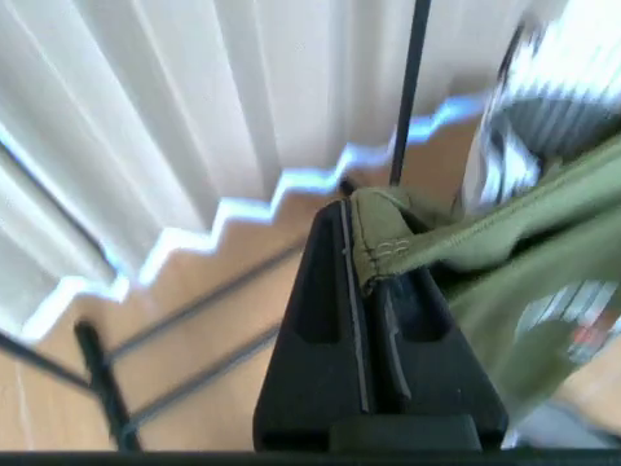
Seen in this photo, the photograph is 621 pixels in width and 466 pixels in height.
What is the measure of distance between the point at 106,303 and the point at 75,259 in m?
0.170

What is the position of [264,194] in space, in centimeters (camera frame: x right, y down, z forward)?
(-12.1, -10.2, 111.1)

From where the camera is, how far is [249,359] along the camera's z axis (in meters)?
0.971

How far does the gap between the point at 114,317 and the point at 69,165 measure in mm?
428

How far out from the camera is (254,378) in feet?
3.107

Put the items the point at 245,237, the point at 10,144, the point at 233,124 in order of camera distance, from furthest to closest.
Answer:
the point at 245,237 → the point at 233,124 → the point at 10,144

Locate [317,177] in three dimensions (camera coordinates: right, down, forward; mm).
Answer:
(19, -157, 1194)

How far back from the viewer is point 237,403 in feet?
3.048

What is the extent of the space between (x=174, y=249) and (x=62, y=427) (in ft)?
1.543

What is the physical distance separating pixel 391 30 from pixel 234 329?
76.0cm

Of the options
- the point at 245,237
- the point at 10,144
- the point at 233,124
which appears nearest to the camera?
the point at 10,144

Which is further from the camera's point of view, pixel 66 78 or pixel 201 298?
pixel 201 298

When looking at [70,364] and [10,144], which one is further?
[70,364]

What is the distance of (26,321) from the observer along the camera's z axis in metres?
1.022

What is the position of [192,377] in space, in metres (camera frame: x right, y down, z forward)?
(-0.266, 0.323, 0.953)

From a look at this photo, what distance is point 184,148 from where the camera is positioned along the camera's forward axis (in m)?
0.909

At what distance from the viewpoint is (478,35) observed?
1075 mm

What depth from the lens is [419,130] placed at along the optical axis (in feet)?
4.171

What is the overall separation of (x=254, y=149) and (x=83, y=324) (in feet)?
1.933

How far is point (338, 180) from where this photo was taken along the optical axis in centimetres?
120.8

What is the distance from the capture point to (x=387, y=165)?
1.231 m

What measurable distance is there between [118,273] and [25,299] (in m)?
0.206

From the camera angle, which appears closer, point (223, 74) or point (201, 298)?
point (223, 74)
